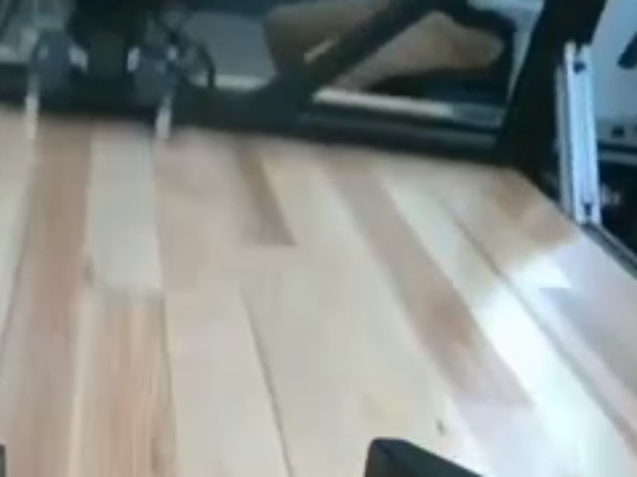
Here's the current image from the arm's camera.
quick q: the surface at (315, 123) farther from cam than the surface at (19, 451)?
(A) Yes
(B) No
A
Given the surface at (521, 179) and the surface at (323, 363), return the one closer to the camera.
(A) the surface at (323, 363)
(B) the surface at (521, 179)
A
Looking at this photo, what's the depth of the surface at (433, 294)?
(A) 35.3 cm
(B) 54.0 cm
B
